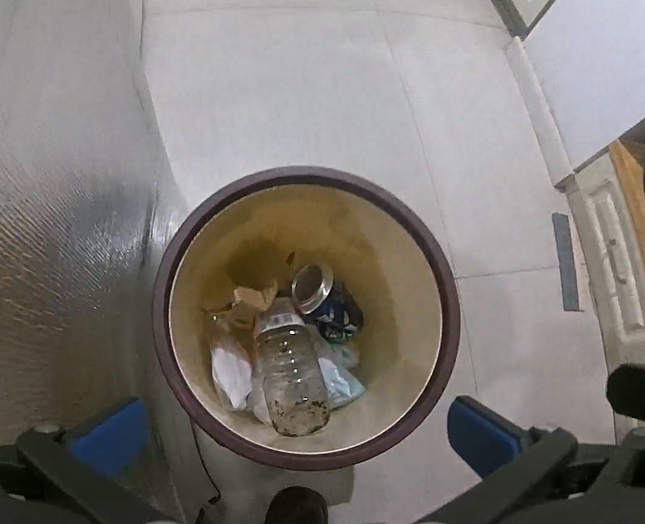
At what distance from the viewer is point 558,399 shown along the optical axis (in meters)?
0.920

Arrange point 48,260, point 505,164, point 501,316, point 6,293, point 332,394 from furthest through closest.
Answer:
point 505,164, point 501,316, point 332,394, point 48,260, point 6,293

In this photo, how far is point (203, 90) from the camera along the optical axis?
38.03 inches

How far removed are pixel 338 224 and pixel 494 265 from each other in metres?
0.657

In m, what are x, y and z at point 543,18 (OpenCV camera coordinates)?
(0.612, -0.676, 1.017)

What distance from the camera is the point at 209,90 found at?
3.177ft

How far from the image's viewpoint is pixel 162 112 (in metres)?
0.931

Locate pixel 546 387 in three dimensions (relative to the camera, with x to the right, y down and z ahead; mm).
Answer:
(514, 277, 923)

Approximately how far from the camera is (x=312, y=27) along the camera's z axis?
108.4 cm

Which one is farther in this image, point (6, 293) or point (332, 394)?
point (332, 394)

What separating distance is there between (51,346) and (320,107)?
0.930 m

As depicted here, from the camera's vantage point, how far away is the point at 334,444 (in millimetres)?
351

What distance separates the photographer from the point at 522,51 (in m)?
1.132

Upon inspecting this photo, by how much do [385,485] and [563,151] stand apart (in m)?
0.908

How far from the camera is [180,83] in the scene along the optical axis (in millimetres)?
961

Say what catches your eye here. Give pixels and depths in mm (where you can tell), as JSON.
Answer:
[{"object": "pale tiled floor", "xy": [297, 81], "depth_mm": 1021}, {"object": "blue can", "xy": [328, 301], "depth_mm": 499}, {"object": "round bin", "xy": [444, 312], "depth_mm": 371}, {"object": "clear plastic bottle", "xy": [294, 373]}]

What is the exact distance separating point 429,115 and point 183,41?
2.077 feet

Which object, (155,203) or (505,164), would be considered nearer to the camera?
(155,203)
